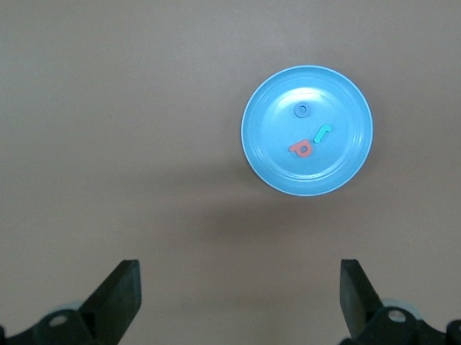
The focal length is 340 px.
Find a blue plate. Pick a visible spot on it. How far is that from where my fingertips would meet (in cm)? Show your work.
Where the fingertips would meet: pixel (241, 267), depth ≈ 16.4 cm
Blue plate: pixel (308, 125), depth ≈ 52.6 cm
Forward = object depth - fingertip depth = 52.6 - 16.4 = 36.2 cm
Right of the fingertips ≈ 8.0 cm
Down from the fingertips ≈ -8.3 cm
Total distance = sqrt(forward^2 + right^2 + down^2) = sqrt(36.2^2 + 8.0^2 + (-8.3)^2) = 38.0 cm
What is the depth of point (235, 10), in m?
0.507
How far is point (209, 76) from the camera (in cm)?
51.8
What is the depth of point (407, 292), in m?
0.569
